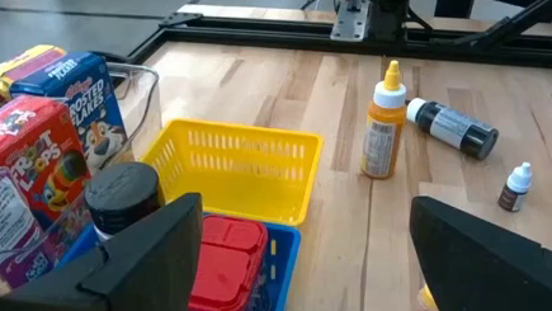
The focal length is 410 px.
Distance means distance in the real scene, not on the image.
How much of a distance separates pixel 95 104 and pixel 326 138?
24.4 cm

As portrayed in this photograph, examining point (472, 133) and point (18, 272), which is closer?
point (18, 272)

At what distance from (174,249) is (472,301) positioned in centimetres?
6.0

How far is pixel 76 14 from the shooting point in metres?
3.185

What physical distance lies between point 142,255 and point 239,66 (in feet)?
1.847

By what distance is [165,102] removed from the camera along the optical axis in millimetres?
539

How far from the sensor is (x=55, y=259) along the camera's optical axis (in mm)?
283

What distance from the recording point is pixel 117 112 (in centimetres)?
39.2

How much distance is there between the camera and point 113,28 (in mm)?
2936

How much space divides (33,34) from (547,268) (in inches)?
136.51

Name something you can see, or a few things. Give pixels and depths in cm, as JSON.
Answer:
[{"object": "yellow plastic tray", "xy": [235, 161], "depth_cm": 41.2}, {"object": "orange squeeze bottle", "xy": [382, 125], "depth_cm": 37.6}]

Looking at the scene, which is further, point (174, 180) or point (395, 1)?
point (395, 1)

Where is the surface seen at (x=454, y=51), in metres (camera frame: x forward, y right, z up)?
(0.602, 0.264, 0.154)

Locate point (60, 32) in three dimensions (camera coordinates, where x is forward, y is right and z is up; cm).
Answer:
(292.3, -157.3, 89.7)

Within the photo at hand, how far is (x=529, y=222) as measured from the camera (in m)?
0.366

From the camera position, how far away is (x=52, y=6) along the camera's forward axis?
333.4 cm

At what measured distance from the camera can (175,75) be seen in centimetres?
59.6

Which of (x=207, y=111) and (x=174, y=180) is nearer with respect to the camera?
(x=174, y=180)
